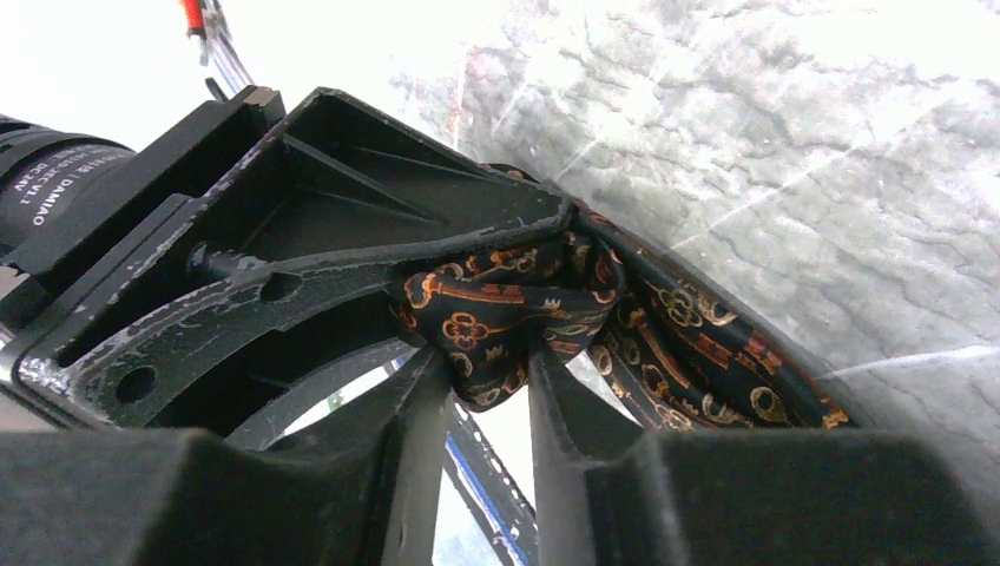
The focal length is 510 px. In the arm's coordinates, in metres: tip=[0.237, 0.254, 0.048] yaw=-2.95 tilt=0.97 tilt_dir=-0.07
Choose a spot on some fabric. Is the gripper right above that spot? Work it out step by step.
Fabric: pixel (696, 372)
Going straight down, the gripper lands at: (591, 295)
Gap right in the picture ≈ 0.045 m
Gap up in the picture ≈ 0.007 m (as if seen from straight overhead; perspective puts the point's pixel below the landing spot)
Picture right, in the arm's axes = (cos(yaw), sin(yaw)) = (cos(-2.95), sin(-2.95)) = (-0.982, -0.190)
Picture up, in the arm's axes = (-sin(yaw), cos(yaw)) = (0.190, -0.982)
Move = gap right × picture right + gap up × picture up = 0.045 × (-0.982, -0.190) + 0.007 × (0.190, -0.982) = (-0.043, -0.015) m
Goal = tip + move = (0.237, 0.254) + (-0.043, -0.015) = (0.194, 0.239) m
Length of the move = √((-0.043)² + (-0.015)²) = 0.046 m
Lined up (within 0.02 m)? 0.046 ≥ 0.02, so no
